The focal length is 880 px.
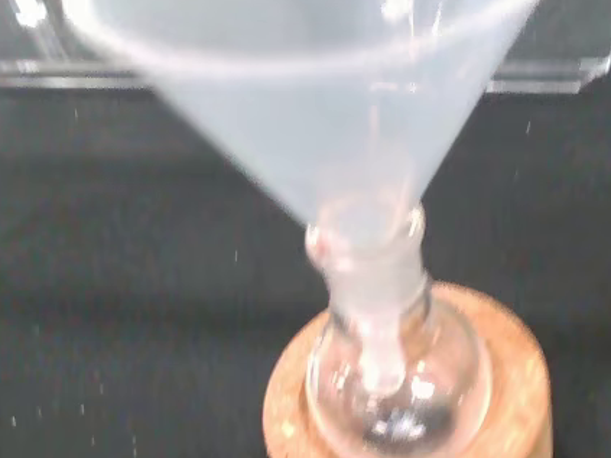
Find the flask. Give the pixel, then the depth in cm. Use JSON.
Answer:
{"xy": [399, 385], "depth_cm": 22.1}

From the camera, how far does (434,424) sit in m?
0.222

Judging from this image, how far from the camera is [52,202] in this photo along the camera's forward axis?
387 millimetres

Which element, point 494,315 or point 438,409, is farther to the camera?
point 494,315

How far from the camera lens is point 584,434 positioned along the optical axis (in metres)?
0.252

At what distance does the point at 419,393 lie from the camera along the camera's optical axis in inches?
8.71

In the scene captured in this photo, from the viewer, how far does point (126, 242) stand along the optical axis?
1.176 ft

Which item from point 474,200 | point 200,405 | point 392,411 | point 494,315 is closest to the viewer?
point 392,411

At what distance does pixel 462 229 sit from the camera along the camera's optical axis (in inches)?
12.67

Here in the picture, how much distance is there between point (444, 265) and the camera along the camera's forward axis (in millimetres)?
311

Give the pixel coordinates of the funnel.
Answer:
(335, 107)

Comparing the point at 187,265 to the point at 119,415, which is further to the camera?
the point at 187,265

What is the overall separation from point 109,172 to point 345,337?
0.205m

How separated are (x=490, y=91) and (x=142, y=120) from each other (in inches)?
6.27

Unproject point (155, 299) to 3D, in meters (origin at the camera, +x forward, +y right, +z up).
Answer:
(0.331, -0.056, -0.026)

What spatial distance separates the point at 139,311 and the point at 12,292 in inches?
2.24

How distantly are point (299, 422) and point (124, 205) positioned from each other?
0.164 meters

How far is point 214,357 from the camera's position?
11.99 inches

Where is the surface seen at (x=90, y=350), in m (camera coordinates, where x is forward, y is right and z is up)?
(0.320, -0.076, -0.044)
